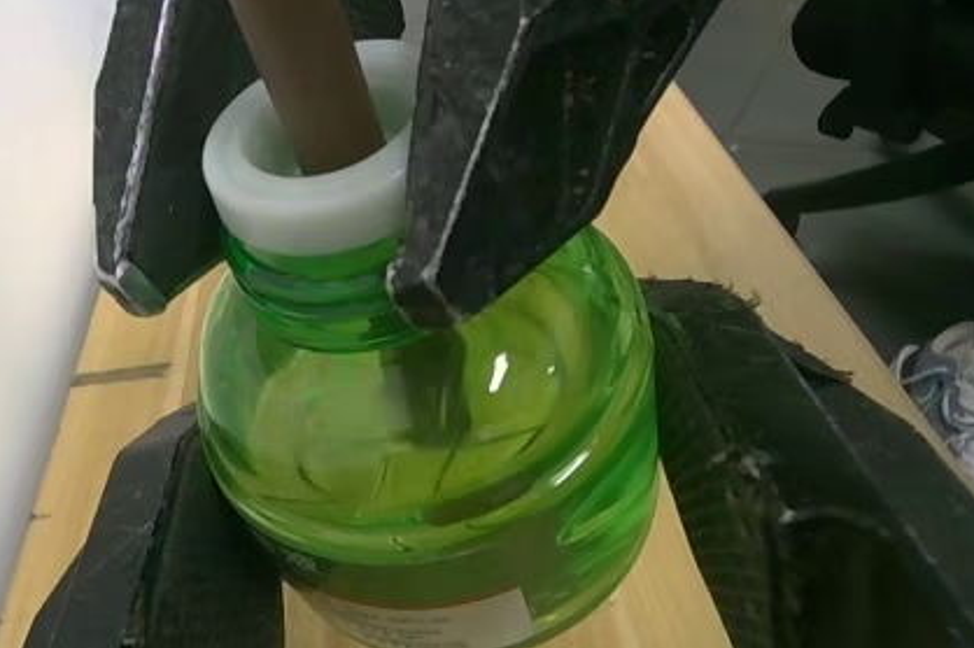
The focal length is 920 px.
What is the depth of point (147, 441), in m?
0.086
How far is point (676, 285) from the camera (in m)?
0.090
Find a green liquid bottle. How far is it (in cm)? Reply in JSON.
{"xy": [427, 451], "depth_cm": 7.1}
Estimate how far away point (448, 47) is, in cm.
6.1
